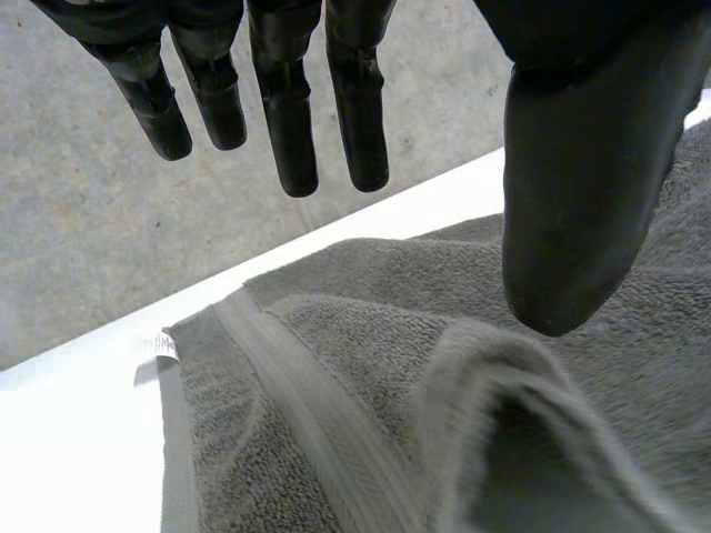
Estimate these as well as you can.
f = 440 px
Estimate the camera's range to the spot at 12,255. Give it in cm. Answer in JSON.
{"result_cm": 55.2}
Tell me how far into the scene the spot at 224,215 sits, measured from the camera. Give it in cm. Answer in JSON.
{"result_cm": 65.0}
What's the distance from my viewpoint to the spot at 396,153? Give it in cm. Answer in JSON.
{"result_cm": 74.5}
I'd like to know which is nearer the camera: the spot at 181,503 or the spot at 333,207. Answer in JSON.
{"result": "spot at 181,503"}
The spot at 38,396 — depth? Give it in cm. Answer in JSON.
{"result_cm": 45.8}
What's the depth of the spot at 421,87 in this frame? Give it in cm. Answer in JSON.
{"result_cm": 74.0}
